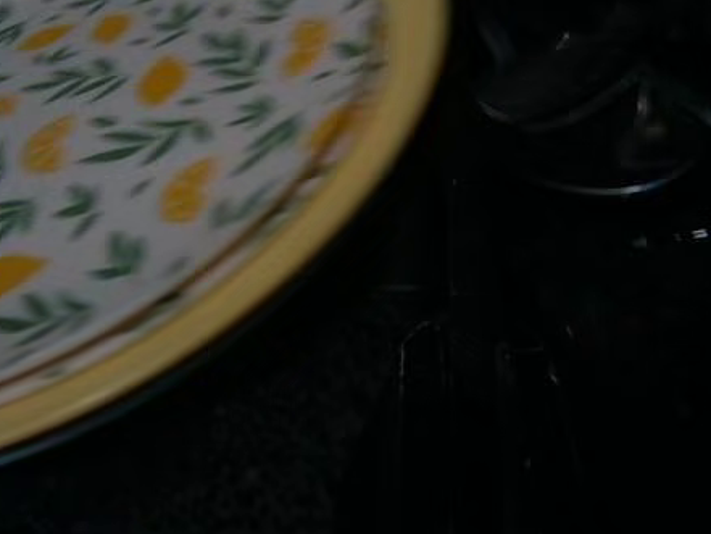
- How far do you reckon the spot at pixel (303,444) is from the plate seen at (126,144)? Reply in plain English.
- Around 9.4 cm, point to point.
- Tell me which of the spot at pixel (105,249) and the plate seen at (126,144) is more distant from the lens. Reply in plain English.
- The plate seen at (126,144) lies farther out.
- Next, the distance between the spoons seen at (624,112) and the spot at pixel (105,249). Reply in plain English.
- About 11.4 cm apart.
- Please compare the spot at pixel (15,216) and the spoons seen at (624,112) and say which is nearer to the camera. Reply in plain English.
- It's the spoons seen at (624,112).
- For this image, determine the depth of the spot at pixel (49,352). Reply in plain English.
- 13.0 cm.
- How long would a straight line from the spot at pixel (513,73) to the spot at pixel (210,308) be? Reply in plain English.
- It comes to 8.0 cm.
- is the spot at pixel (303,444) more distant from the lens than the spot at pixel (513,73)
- no
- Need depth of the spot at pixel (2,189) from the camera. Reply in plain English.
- Looks like 17.1 cm.
